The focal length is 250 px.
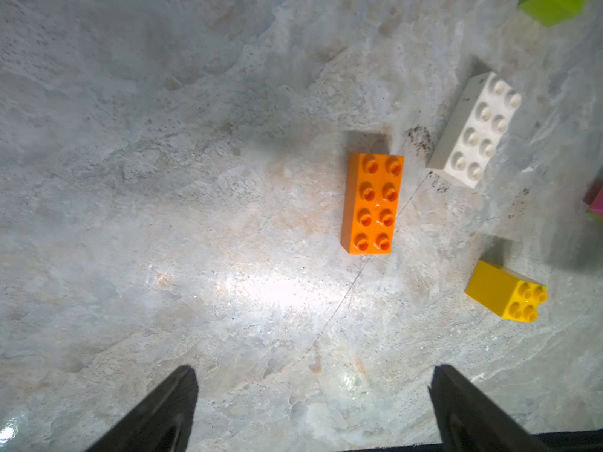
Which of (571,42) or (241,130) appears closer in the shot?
(241,130)

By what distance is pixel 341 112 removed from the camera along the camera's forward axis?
0.548ft

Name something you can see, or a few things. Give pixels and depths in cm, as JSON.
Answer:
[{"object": "white oblong brick", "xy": [473, 129], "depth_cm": 16.6}, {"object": "orange oblong brick", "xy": [372, 203], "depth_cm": 16.7}]

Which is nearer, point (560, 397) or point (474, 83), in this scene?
point (474, 83)

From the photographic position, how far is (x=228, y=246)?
176mm

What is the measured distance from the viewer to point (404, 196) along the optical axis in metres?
0.19

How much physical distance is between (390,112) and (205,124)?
4.73 inches

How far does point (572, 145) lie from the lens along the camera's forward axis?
208 millimetres

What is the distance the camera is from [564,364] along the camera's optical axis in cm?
28.6

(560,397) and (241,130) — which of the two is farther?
(560,397)

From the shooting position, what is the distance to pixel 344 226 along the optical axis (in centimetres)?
18.2

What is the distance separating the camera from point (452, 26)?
166 millimetres

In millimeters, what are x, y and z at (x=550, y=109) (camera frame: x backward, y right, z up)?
(-195, 200, 88)

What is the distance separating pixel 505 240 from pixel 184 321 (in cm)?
27.6

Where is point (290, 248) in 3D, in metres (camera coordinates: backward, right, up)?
(-0.184, -0.008, -0.015)

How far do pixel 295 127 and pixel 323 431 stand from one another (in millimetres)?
255

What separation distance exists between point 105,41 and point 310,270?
170 mm

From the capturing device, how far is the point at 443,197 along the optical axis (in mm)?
198
